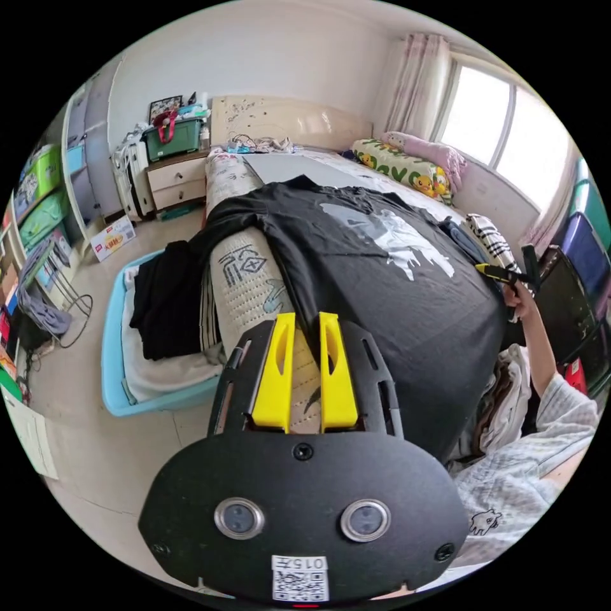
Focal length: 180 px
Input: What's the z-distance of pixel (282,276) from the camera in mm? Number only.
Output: 329
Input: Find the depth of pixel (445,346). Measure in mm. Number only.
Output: 271
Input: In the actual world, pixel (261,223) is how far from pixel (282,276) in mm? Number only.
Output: 198
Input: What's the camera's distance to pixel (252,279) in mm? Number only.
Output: 327
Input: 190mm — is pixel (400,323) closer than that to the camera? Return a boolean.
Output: false
